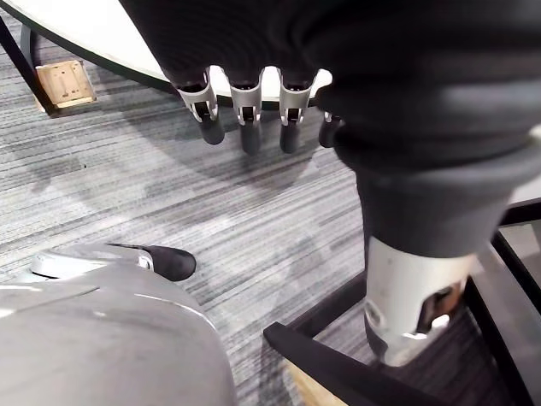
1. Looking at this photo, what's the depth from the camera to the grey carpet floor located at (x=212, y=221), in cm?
63.9 cm
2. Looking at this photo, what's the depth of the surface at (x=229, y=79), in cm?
11.6 cm
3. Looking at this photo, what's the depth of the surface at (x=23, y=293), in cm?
15.4 cm
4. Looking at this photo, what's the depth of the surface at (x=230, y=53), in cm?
9.3 cm
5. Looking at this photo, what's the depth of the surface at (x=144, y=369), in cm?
11.8 cm
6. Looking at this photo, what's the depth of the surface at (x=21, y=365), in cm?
9.9 cm
